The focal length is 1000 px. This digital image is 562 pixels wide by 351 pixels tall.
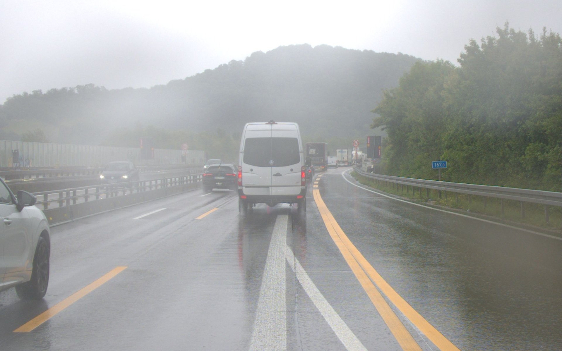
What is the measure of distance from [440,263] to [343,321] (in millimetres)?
27977

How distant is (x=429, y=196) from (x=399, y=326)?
32.2 m

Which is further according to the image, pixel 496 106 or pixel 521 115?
pixel 496 106

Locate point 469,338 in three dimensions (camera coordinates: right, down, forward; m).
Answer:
(1.60, 1.40, 8.47)

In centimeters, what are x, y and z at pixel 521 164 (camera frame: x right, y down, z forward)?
(962, -28, 3975)

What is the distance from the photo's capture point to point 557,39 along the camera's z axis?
38946 mm

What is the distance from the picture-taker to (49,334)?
8.76 m

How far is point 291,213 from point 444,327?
62.0ft

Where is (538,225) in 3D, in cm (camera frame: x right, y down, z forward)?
(610, 124, 2361)

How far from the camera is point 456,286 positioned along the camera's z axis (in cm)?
3663

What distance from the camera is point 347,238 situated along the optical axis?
63.2 feet

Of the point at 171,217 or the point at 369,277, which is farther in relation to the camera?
the point at 171,217

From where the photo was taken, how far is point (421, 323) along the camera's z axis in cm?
925

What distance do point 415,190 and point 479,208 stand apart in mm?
15831

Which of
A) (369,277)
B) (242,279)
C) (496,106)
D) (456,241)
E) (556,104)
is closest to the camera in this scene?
(369,277)

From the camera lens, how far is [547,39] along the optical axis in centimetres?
4304

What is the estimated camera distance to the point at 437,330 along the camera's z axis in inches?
352

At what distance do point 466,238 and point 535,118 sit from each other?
5906mm

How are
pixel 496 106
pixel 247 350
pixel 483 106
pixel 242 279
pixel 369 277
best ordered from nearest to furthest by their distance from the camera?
pixel 247 350
pixel 369 277
pixel 242 279
pixel 496 106
pixel 483 106

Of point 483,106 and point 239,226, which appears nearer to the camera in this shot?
point 239,226

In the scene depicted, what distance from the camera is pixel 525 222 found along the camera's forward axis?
24522 millimetres

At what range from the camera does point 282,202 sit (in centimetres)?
2858

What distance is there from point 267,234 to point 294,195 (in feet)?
4.23
